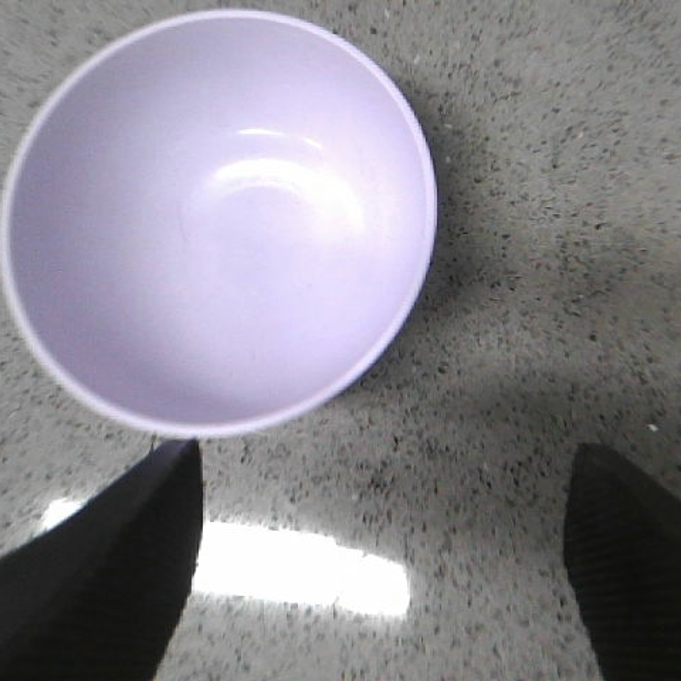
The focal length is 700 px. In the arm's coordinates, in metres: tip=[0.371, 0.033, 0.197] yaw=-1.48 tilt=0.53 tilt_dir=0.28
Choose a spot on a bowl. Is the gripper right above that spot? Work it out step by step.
Bowl: at (219, 202)
Going straight down, the gripper lands at: (422, 456)
Offset right in the image ≈ -0.078 m
Offset up in the image ≈ 0.094 m
Image right, in the arm's axes = (cos(yaw), sin(yaw)) = (cos(-1.48), sin(-1.48)) = (0.091, -0.996)
Image up, in the arm's axes = (-sin(yaw), cos(yaw)) = (0.996, 0.091)
Move = offset right × image right + offset up × image up = -0.078 × (0.091, -0.996) + 0.094 × (0.996, 0.091) = (0.087, 0.086) m
Goal = tip + move = (0.371, 0.033) + (0.087, 0.086) = (0.458, 0.119) m
Distance to move = √(0.087² + 0.086²) = 0.122 m
Lined up (within 0.02 m)? 0.122 ≥ 0.02, so no
